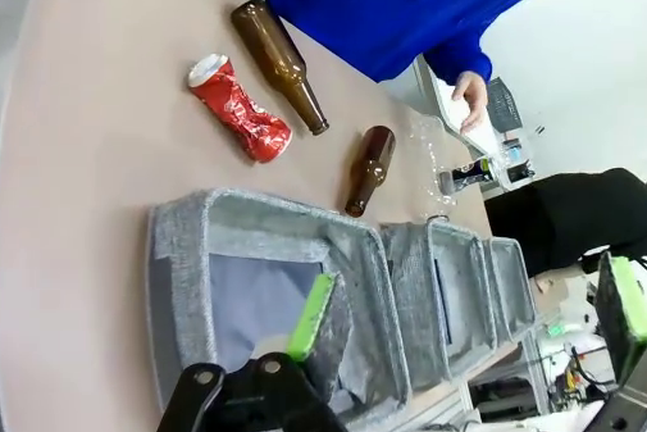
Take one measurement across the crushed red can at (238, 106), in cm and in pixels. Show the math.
Real span ≈ 13.1 cm
Edge pixels: (198, 61), (279, 154)
Apparent span = √((279 - 198)² + (154 - 61)²) = 123 px
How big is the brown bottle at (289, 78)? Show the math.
Real span ≈ 19.2 cm
Edge pixels: (245, 3), (321, 132)
Apparent span = √((321 - 245)² + (132 - 3)²) = 150 px
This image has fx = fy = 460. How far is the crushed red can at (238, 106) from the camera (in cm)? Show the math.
Distance = focal length · real span / apparent span = 460 · 13.1 / 123 = 49.0 cm
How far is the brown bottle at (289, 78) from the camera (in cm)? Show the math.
Distance = focal length · real span / apparent span = 460 · 19.2 / 150 = 58.9 cm
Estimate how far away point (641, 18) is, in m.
2.734
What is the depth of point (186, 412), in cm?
8.0
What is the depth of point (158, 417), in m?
0.287
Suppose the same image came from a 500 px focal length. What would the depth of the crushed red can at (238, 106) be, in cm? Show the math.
Distance = focal length · real span / apparent span = 500 · 13.1 / 123 = 53.3 cm
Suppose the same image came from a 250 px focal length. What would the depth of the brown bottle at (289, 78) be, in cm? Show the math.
Distance = focal length · real span / apparent span = 250 · 19.2 / 150 = 32.0 cm
